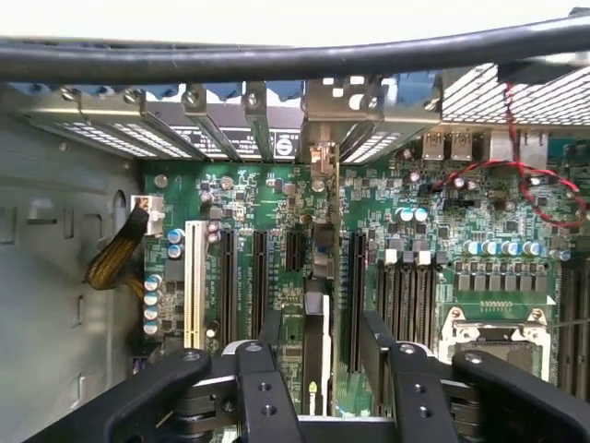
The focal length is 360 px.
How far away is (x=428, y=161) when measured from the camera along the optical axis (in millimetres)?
234

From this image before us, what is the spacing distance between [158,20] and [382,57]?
0.163ft

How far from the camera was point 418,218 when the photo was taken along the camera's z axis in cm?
22.9

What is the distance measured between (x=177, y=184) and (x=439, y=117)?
165 millimetres

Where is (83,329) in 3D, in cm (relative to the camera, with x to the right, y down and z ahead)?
(-10.5, 5.2, 17.9)

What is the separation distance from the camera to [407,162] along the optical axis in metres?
0.235

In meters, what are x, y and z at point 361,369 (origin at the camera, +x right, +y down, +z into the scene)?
(0.044, 0.094, 0.236)

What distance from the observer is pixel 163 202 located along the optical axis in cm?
23.1

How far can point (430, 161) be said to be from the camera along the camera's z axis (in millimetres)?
234

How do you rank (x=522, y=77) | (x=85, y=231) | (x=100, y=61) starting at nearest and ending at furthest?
(x=100, y=61)
(x=522, y=77)
(x=85, y=231)

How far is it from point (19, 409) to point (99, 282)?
55 mm

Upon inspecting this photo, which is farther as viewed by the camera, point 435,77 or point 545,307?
point 545,307

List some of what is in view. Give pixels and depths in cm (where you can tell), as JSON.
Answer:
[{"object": "green motherboard", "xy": [433, 232], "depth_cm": 23.7}, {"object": "gpu", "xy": [313, 354]}]

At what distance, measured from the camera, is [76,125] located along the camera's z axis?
134 mm

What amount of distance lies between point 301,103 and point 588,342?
10.15 inches

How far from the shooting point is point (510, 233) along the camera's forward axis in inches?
9.38

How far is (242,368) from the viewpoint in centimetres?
9.7

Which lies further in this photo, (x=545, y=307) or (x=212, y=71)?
(x=545, y=307)
